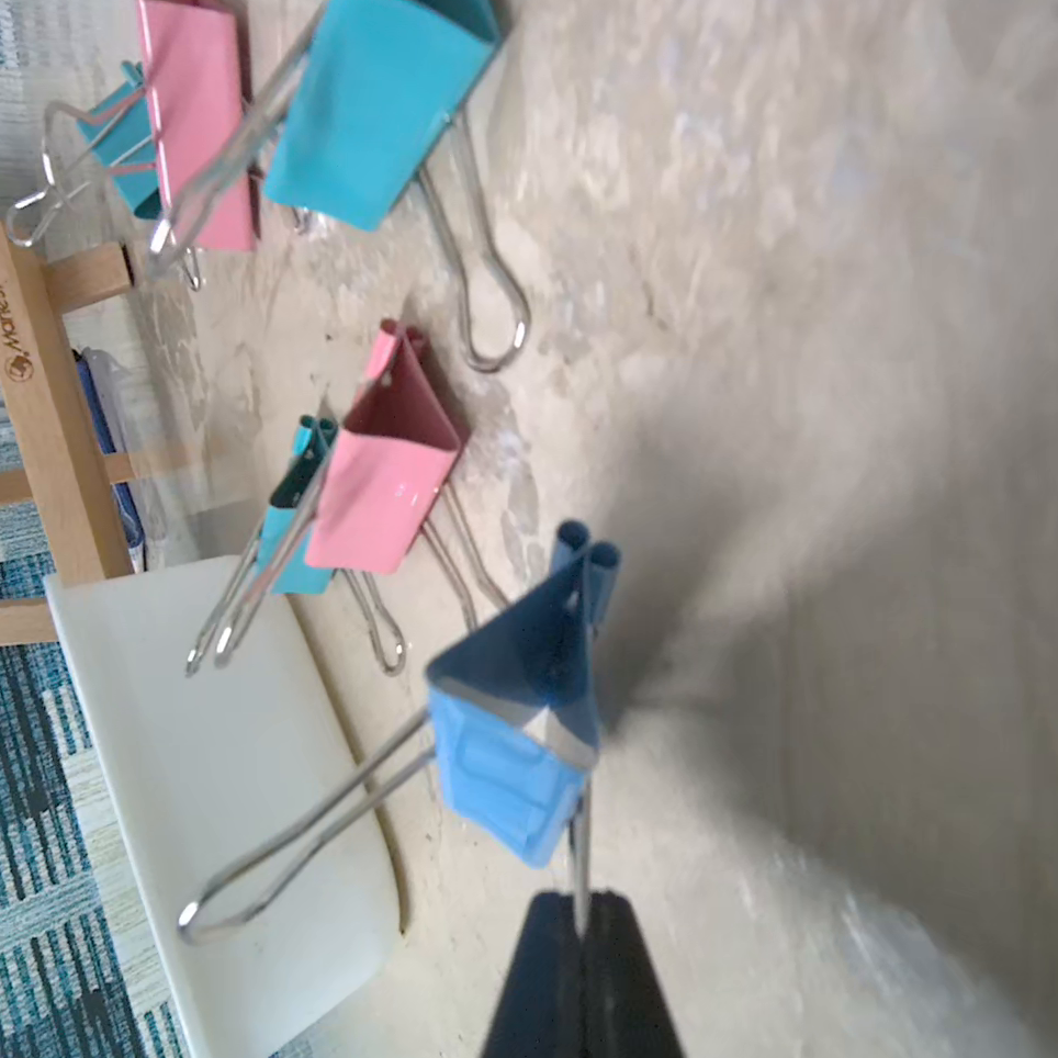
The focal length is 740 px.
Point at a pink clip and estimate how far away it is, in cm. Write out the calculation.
Location: (398, 442)
Opposite edges: (338, 437), (445, 479)
Apparent span = √((445 − 338)² + (479 − 437)²) = 115 px
True span ≈ 2.0 cm
Distance from the camera = focal length × true span ÷ apparent span = 740 × 2.0 ÷ 115 = 12.9 cm
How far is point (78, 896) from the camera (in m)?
0.76
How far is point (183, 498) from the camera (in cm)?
38.7
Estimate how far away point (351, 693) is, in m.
0.23
